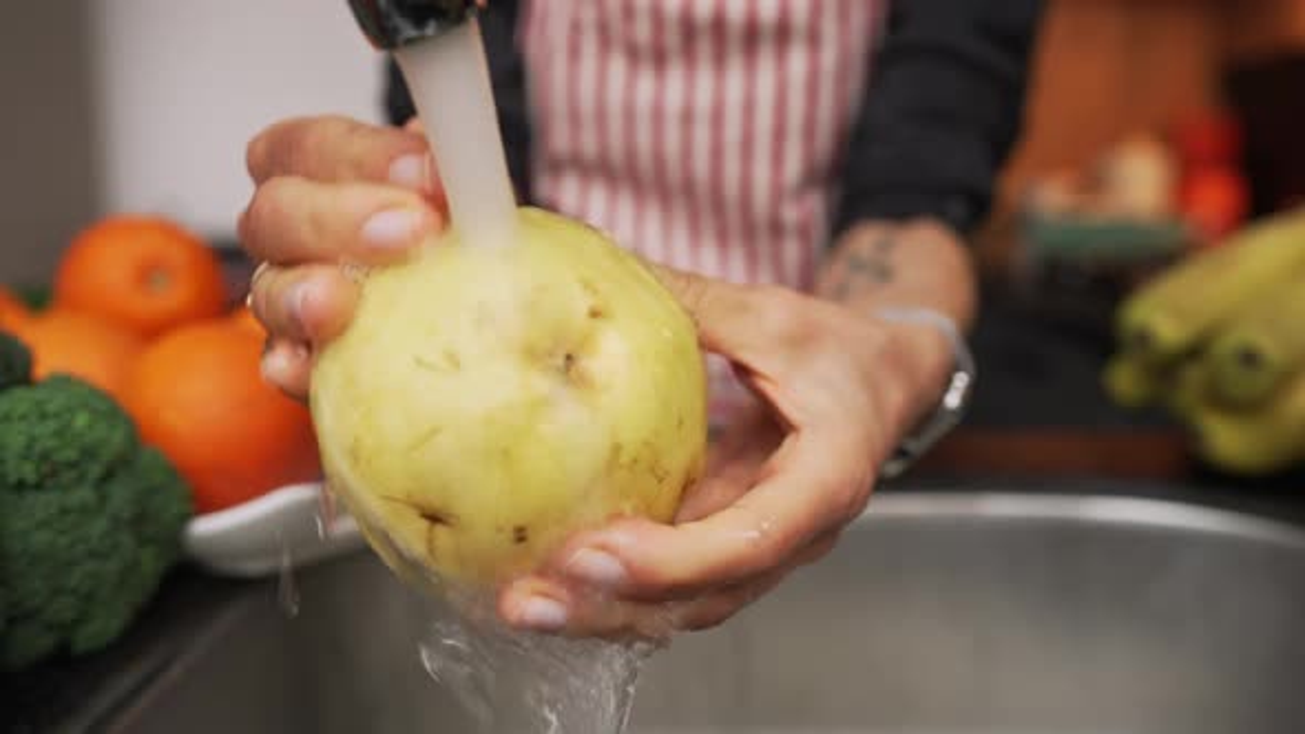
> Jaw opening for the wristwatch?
0.045 meters
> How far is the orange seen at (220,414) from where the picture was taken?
0.690 meters
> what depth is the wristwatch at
0.679 meters
